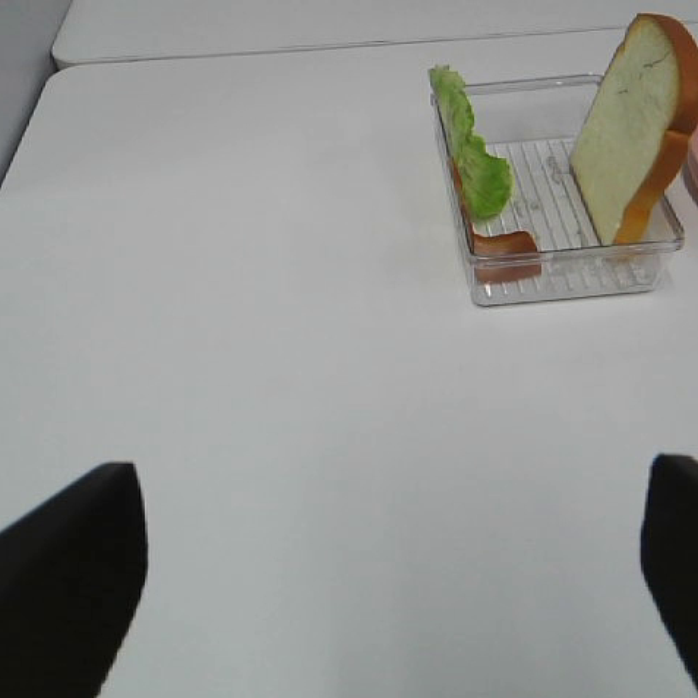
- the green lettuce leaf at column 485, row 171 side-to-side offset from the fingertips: right 6.8 centimeters
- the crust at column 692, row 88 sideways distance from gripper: right 17.4 centimeters
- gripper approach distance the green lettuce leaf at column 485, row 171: 38.8 centimeters
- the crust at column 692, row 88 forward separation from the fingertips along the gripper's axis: 32.5 centimeters
